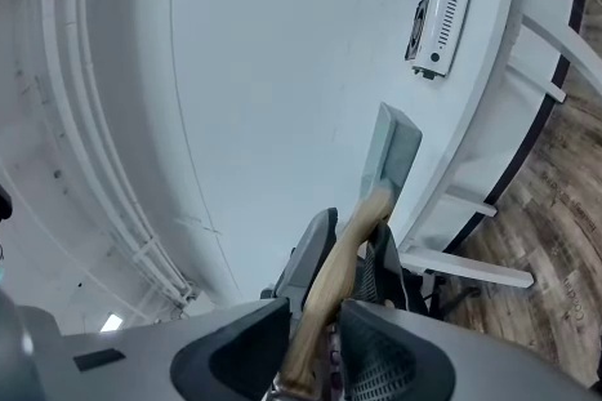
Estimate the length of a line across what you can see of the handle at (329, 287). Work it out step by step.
Physical span ~ 1.9 cm
Opposite edges: (314, 282), (349, 295)
Span in pixels = sqrt((349 - 314)**2 + (295 - 282)**2) = 37 px
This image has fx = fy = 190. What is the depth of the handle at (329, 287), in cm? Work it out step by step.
Depth = focal length * physical span / span in pixels = 190 * 1.9 / 37 = 9.8 cm
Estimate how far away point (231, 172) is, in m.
1.376
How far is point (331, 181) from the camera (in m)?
1.210
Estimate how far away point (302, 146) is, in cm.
111.1
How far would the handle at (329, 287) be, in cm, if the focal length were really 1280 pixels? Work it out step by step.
Depth = focal length * physical span / span in pixels = 1280 * 1.9 / 37 = 65.7 cm
